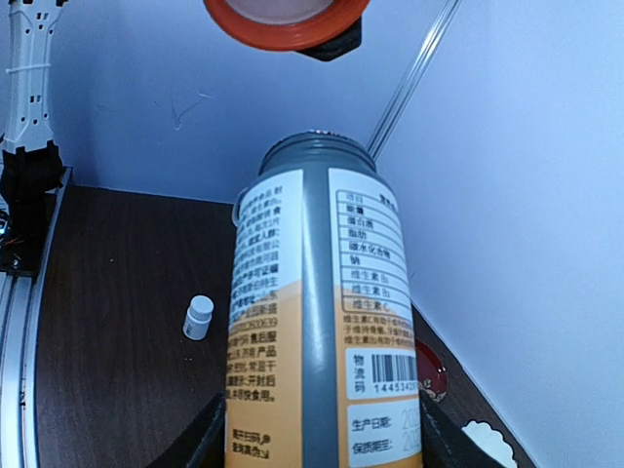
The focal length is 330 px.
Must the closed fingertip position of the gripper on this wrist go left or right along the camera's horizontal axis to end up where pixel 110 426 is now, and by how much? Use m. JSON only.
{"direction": "left", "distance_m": 0.215}

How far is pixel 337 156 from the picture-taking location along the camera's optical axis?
92 mm

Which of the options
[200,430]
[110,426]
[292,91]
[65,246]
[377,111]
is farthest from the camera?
[377,111]

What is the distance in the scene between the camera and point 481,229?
0.637m

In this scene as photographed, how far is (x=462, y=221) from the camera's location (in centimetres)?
67.3

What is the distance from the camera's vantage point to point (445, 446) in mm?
61

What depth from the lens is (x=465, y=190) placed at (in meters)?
0.673

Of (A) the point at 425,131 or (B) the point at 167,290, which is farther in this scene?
(A) the point at 425,131

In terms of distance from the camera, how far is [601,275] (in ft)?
1.407

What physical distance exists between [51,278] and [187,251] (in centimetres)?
23.9

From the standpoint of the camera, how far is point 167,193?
706 mm

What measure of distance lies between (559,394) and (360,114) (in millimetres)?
787

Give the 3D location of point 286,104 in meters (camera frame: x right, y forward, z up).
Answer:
(-0.069, 0.710, 0.286)

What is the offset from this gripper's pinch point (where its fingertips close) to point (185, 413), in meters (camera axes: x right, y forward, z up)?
(-0.149, 0.221, -0.150)

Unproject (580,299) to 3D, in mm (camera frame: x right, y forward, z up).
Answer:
(473, 454, -122)

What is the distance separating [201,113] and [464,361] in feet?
2.503

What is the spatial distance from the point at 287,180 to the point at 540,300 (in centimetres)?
62.4

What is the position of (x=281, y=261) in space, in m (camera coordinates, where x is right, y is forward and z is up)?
(-0.008, 0.076, -0.007)

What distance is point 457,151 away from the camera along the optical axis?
69.4 centimetres

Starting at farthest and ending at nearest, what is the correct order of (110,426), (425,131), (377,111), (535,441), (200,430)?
(377,111) → (425,131) → (535,441) → (110,426) → (200,430)

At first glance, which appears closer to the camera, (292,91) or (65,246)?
(65,246)

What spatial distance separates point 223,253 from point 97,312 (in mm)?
260

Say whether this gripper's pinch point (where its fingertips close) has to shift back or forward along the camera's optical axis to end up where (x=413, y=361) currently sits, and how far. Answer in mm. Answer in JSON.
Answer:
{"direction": "back", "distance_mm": 17}

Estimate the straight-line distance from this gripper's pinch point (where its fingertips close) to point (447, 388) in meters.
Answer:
0.517

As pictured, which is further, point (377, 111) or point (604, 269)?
point (377, 111)

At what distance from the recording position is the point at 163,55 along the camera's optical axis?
1.700ft

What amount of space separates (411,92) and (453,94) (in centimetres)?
13.1
